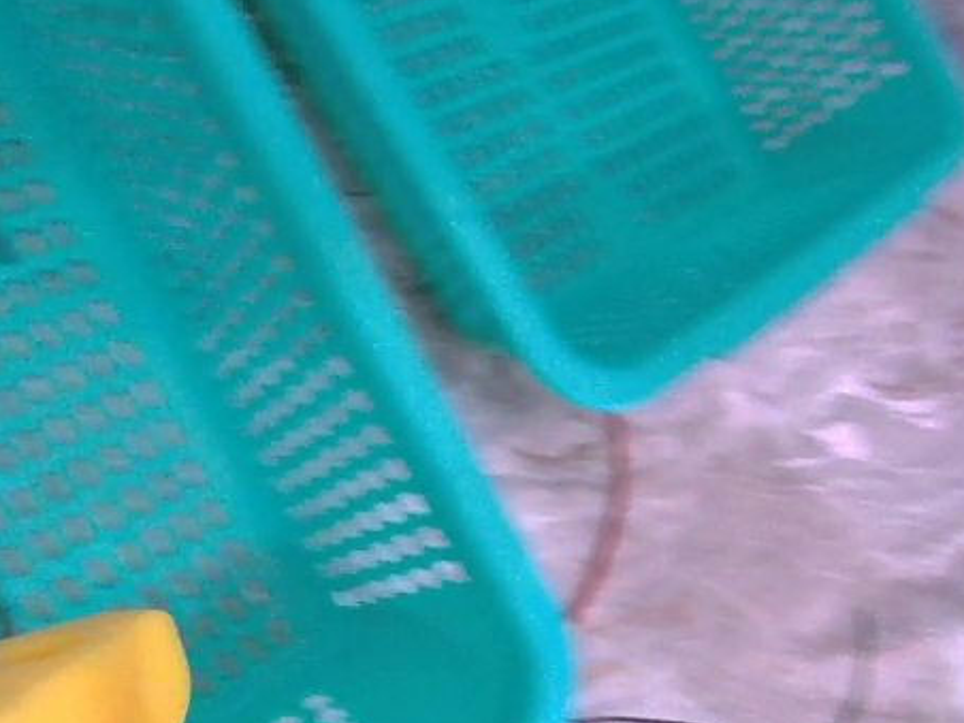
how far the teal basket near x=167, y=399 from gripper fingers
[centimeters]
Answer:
About 23.3cm.
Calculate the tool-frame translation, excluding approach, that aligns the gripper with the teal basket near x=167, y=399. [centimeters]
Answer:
14.4cm to the left; 6.5cm down.
